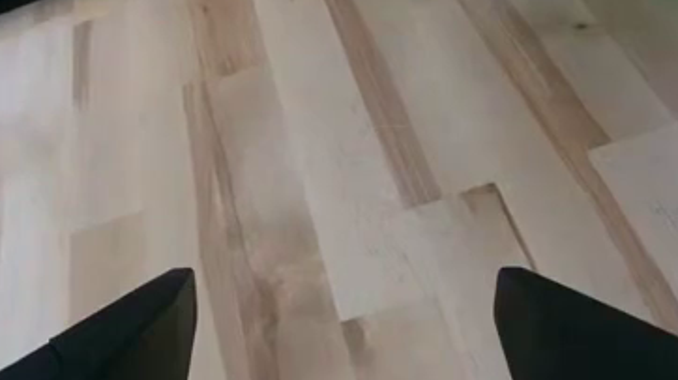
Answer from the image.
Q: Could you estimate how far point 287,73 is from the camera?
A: About 35.6 cm
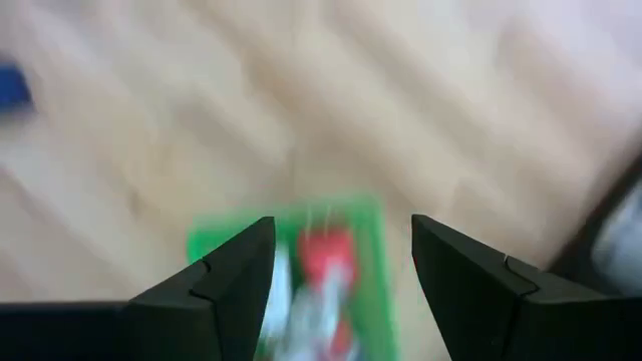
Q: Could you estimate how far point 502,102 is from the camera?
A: About 26.0 cm
